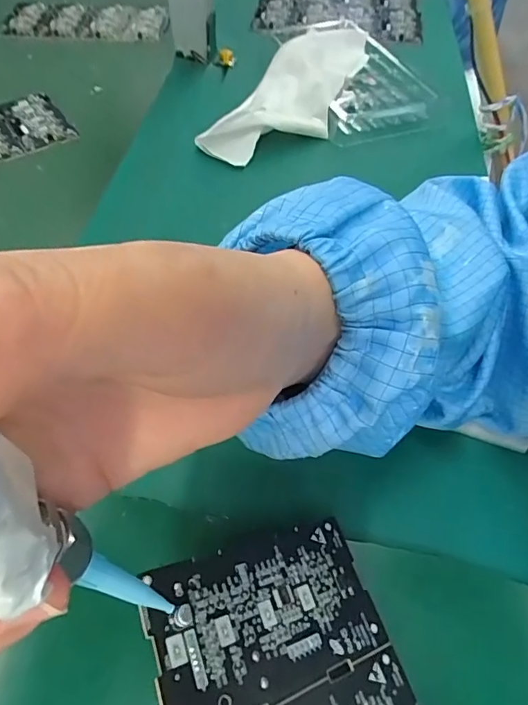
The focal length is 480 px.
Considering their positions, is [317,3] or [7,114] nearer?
[7,114]

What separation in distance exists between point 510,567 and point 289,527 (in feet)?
0.40

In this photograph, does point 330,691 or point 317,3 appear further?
point 317,3

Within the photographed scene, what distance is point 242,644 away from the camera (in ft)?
0.58

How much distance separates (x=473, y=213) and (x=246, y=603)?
0.659ft

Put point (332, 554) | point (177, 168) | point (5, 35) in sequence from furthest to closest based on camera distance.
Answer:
1. point (5, 35)
2. point (177, 168)
3. point (332, 554)

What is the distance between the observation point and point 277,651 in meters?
0.18

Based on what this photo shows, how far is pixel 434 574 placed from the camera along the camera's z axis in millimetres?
234

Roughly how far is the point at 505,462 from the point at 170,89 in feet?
1.71

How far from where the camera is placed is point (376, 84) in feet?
1.76

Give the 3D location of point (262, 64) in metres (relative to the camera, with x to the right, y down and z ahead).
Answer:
(-0.002, -0.351, 0.586)

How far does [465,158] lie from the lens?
501 millimetres

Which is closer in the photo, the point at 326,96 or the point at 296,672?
the point at 296,672

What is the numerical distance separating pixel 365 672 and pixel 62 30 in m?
0.81

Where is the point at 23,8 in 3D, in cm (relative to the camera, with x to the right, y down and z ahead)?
(-34.6, -49.4, 69.6)

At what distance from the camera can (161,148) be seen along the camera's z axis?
0.48 metres

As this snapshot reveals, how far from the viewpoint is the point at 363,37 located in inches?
22.62

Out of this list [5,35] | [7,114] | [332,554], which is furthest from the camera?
[5,35]

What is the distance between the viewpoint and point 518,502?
0.27 m

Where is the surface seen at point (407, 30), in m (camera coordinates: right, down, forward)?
(0.195, -0.435, 0.645)

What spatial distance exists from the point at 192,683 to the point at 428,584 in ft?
0.41

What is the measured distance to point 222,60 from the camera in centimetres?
57.3
